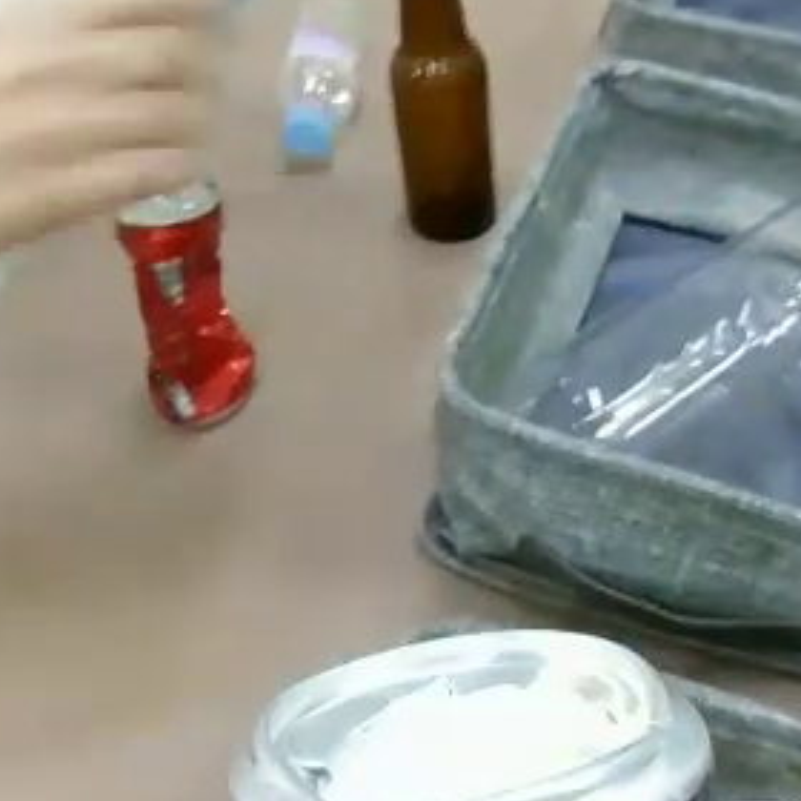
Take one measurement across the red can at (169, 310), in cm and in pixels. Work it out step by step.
Physical span ≈ 4.3 cm
Opposite edges: (140, 317), (224, 300)
Apparent span = √((224 - 140)² + (317 - 300)²) = 86 px
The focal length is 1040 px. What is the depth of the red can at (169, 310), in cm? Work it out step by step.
Depth = focal length × physical span / apparent span = 1040 × 4.3 / 86 = 52.0 cm
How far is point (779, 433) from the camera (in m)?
0.457
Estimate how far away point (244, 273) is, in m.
0.610
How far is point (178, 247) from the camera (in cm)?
46.7
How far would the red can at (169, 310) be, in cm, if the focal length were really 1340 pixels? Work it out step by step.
Depth = focal length × physical span / apparent span = 1340 × 4.3 / 86 = 67.0 cm
